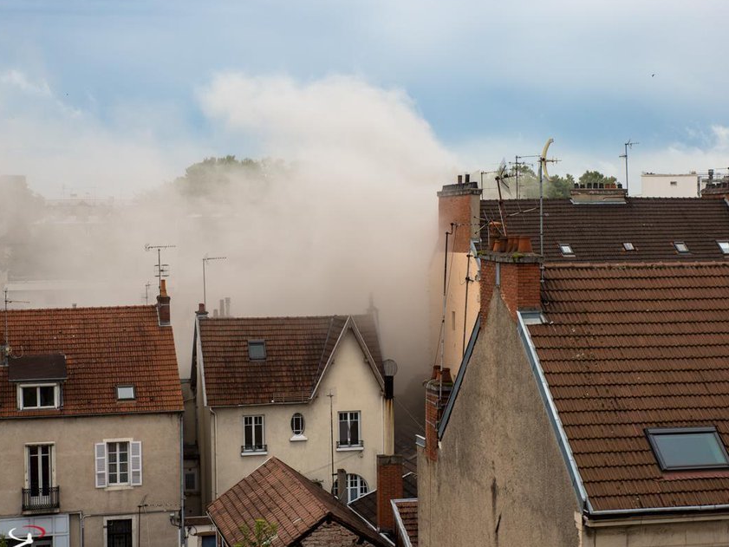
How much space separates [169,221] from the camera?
80.8 meters

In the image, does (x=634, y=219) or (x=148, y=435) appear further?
(x=634, y=219)

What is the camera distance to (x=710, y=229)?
39245mm

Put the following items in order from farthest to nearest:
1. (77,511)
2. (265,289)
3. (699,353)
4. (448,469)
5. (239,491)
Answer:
(265,289), (77,511), (239,491), (448,469), (699,353)

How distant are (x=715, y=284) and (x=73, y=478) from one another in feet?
71.5

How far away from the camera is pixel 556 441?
12.6 m

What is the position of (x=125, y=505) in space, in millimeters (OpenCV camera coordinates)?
(-6751, 6566, 32238)

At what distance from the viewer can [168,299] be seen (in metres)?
34.9

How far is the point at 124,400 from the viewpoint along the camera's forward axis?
32.7 meters

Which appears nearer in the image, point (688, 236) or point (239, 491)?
point (239, 491)

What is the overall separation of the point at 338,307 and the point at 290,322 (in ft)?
44.0

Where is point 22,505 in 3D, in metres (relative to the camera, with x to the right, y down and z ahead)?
(-9.41, 6.41, 31.60)

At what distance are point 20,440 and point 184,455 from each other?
7.02 metres

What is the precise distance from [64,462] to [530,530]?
21.3 m

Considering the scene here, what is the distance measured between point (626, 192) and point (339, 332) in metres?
12.1

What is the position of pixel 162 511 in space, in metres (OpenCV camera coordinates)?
(-5.74, 6.76, 32.44)

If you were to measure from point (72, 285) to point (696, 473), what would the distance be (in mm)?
64122

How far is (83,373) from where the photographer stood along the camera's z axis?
33.1 m

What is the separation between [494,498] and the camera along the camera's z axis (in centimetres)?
1514

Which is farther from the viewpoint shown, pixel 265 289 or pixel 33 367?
pixel 265 289

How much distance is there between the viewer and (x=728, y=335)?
1454 cm

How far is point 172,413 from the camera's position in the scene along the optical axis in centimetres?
3252

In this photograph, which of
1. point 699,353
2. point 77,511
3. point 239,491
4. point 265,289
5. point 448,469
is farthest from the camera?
point 265,289
